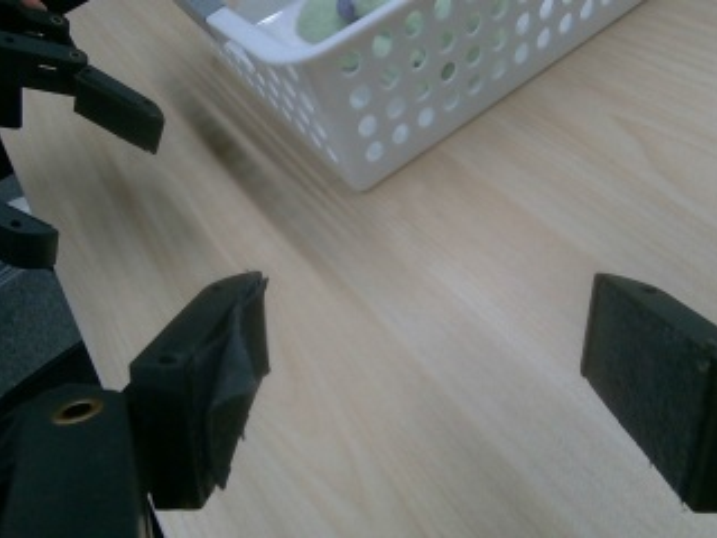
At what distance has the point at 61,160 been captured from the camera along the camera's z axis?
12.50 inches

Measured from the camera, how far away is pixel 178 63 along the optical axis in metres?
0.35

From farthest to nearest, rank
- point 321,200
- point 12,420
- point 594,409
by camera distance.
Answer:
point 12,420 → point 321,200 → point 594,409

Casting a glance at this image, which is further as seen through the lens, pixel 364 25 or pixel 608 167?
pixel 608 167

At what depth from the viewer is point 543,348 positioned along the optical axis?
0.578ft

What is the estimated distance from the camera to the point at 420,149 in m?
0.24

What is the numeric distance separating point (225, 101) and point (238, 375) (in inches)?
10.52

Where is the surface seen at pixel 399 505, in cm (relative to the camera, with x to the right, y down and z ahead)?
(1.4, 7.8, 16.0)

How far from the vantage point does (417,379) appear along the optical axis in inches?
7.16

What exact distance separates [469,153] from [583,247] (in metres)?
0.07

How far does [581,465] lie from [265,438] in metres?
0.11

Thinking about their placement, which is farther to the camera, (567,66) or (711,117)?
(567,66)

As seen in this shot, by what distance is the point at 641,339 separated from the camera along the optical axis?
3.12 inches

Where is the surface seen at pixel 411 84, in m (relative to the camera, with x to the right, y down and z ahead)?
(0.023, -0.078, 0.205)

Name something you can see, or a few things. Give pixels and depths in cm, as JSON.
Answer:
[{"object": "basket", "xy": [433, 90], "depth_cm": 21.5}]

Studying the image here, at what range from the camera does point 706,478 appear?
0.219 feet

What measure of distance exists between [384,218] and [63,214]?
0.19 m

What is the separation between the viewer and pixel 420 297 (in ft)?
0.66
